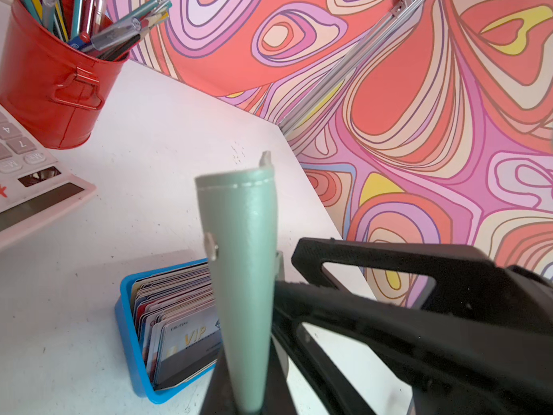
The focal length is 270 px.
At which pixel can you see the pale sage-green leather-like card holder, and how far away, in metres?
(239, 255), 0.058 metres

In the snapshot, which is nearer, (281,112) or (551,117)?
(551,117)

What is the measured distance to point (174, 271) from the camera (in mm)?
252

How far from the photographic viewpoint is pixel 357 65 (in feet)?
2.64

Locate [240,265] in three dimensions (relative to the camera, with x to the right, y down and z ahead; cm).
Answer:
(-0.8, 1.2, 5.9)

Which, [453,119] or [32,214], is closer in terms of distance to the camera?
[32,214]

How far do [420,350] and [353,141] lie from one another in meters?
0.79

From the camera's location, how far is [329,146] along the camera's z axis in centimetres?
84.9

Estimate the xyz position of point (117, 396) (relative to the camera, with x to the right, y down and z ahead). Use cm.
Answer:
(-12.8, 14.1, 20.3)

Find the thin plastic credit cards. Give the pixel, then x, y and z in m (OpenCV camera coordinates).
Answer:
(179, 317), at (-0.086, 0.091, 0.230)

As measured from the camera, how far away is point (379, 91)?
77.4 cm

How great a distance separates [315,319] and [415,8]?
34.95 inches

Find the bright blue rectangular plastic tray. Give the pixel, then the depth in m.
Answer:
(125, 329), 0.205 m

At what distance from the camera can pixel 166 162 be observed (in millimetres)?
384

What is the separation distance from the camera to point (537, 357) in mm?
71

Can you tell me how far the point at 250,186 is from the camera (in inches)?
2.25

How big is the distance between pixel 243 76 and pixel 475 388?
707 millimetres

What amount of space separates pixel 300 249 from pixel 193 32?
1.786 ft

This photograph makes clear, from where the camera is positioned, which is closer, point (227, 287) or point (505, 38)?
point (227, 287)

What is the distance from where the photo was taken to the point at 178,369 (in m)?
0.23
